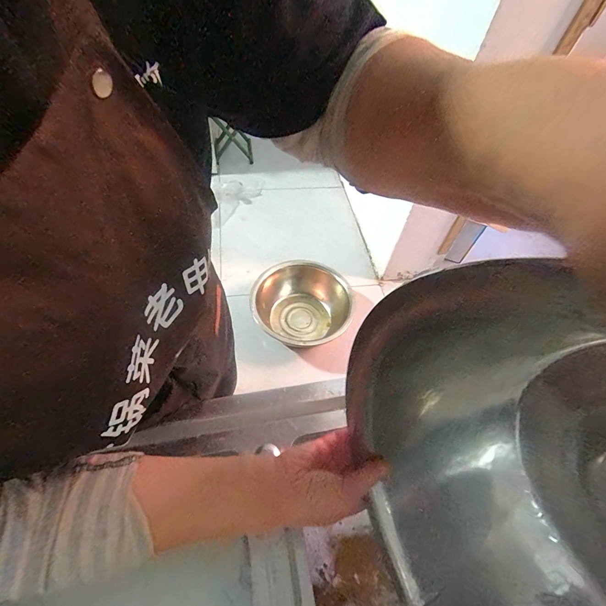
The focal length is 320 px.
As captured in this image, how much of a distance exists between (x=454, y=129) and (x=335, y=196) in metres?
1.881

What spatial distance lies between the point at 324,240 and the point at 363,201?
32.6 centimetres

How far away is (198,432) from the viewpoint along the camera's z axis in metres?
0.407

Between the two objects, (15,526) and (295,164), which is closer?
(15,526)

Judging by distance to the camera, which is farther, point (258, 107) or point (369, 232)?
point (369, 232)

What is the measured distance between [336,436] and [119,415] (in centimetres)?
24.9

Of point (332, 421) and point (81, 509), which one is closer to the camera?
point (81, 509)

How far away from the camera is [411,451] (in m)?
0.319

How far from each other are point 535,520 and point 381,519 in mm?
150

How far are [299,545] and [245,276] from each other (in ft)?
4.616

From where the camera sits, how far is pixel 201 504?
0.286 m

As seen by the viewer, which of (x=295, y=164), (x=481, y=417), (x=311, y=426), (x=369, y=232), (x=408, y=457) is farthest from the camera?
(x=295, y=164)

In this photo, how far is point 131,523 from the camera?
241mm

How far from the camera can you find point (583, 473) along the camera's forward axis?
11.54 inches

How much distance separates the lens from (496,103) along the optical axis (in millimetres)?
132

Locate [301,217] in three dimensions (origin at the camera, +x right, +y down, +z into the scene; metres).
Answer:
(-0.010, -0.519, 1.952)

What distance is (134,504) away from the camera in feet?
0.819

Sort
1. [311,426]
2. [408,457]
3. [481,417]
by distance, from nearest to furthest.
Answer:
[481,417] → [408,457] → [311,426]

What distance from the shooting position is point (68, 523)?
0.741 feet

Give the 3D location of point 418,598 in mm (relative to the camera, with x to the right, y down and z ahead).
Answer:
(119, 303, 328)

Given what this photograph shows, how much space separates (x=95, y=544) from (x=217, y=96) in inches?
13.59

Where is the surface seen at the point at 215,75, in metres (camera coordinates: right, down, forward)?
(-0.066, -0.171, 0.241)

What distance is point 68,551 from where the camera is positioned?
8.74 inches
